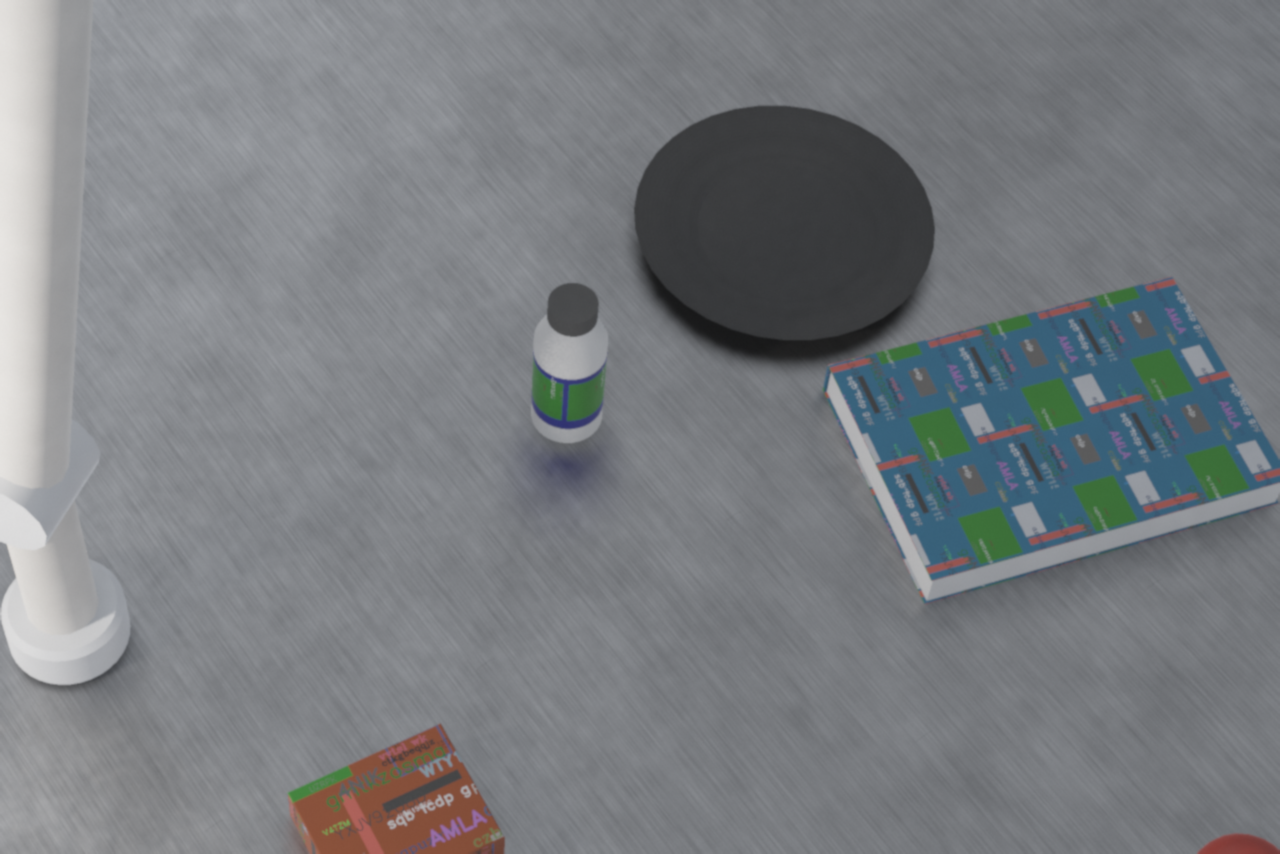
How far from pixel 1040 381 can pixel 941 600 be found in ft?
0.53

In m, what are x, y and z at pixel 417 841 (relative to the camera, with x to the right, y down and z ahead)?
(-0.120, 0.224, 1.346)

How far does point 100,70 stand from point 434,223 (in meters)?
0.26

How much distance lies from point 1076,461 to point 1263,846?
0.27 meters

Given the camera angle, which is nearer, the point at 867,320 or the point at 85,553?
the point at 85,553

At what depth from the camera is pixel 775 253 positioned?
1624 millimetres

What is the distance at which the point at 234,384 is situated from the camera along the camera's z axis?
1545 mm

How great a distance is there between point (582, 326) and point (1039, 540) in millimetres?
301

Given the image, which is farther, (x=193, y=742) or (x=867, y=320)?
(x=867, y=320)

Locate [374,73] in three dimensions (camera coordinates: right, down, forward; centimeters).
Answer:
(-18.1, -24.1, 169.8)

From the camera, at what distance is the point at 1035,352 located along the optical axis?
5.119ft

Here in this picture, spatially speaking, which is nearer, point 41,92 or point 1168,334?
point 41,92

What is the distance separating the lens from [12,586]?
4.646 feet

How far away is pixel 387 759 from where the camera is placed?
54.05 inches

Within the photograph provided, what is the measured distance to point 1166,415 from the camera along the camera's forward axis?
1.54 meters

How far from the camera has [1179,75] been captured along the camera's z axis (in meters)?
1.74

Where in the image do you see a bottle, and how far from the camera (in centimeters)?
(569, 365), 146.9 centimeters

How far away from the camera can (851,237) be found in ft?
5.37
